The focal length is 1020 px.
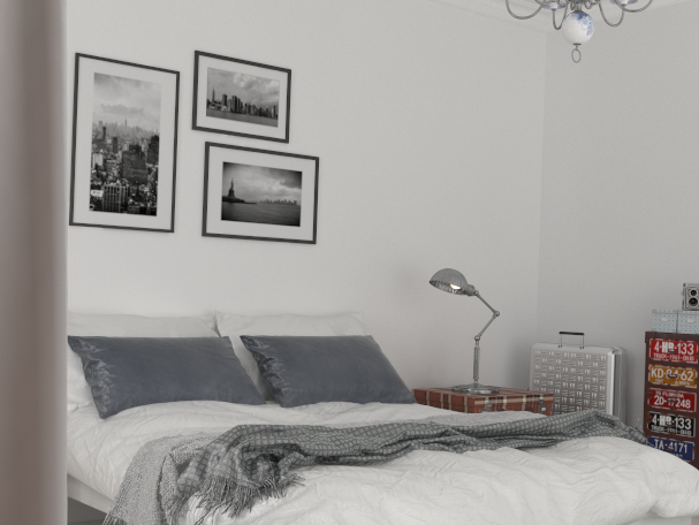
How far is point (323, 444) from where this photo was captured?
11.0ft

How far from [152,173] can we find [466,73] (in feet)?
7.59

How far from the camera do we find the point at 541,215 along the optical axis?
270 inches

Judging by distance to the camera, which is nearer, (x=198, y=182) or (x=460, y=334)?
(x=198, y=182)

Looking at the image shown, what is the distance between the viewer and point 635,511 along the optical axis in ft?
11.9

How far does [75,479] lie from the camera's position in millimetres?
4187

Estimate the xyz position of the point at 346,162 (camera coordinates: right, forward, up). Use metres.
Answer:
(-0.02, 5.84, 0.57)

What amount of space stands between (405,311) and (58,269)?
5.40m

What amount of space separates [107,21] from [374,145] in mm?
1730

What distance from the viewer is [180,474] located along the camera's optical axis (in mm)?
3473

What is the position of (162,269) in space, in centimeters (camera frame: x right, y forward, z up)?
(-93, 512, -4)

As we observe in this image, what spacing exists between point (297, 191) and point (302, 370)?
1.18 metres

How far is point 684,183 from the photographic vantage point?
6.01 metres

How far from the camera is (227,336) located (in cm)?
494

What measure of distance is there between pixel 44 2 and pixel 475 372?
519 centimetres

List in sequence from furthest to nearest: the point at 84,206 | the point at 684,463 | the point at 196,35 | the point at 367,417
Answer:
the point at 196,35 > the point at 84,206 > the point at 367,417 > the point at 684,463

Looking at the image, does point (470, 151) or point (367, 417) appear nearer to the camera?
point (367, 417)

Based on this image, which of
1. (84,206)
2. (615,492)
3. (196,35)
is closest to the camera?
(615,492)

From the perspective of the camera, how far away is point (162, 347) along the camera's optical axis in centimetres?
454

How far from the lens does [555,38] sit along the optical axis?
269 inches

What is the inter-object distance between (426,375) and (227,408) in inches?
81.3

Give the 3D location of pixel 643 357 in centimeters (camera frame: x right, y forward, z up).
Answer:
(179, 617, -58)
